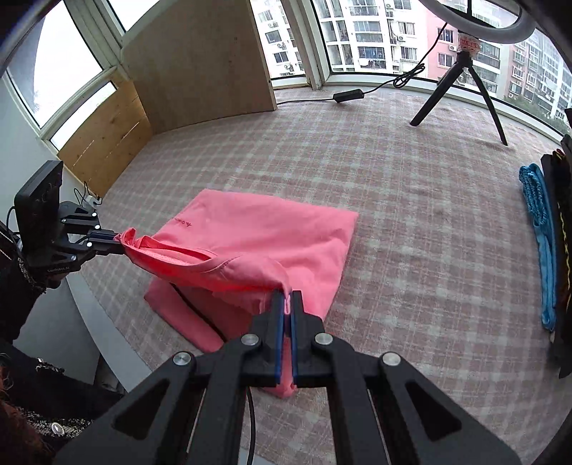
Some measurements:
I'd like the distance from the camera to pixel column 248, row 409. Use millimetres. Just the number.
171
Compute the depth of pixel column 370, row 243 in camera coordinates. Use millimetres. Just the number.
230
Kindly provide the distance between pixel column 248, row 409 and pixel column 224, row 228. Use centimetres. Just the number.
21.5
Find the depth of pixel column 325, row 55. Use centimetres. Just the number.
40.4
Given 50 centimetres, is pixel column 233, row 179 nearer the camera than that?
Yes
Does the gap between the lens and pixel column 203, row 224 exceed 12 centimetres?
Yes
